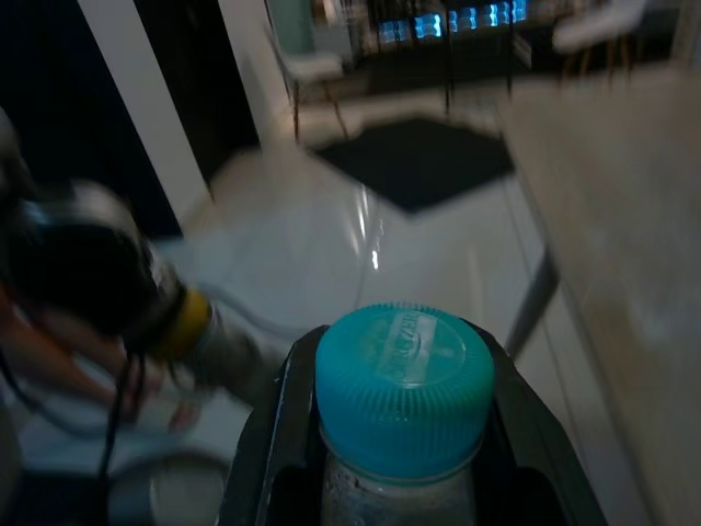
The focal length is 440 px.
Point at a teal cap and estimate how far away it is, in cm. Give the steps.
Pixel: (405, 372)
Edges: (315, 391), (491, 391)
Span in the image = 491 - 315 = 176 px
Physical span ≈ 2.6 cm
Depth = focal length · physical span / span in the image = 440 · 2.6 / 176 = 6.5 cm
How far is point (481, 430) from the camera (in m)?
0.066
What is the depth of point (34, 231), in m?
0.225
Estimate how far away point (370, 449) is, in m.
0.063
